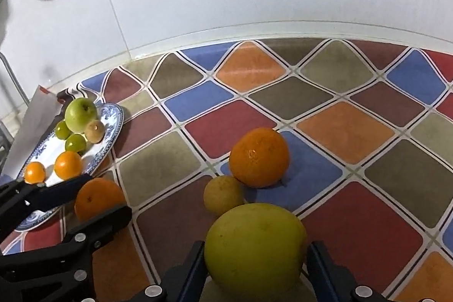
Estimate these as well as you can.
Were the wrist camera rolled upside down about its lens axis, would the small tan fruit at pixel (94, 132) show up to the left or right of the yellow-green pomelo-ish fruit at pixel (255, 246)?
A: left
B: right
B
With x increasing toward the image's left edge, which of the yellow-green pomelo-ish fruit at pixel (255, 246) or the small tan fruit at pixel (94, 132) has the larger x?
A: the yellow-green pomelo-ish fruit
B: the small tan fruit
B
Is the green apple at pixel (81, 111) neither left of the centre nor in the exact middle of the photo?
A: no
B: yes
A
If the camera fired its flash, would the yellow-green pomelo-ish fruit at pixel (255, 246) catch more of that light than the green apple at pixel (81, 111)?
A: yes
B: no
A
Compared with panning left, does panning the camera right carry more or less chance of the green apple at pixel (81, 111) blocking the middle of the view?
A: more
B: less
B
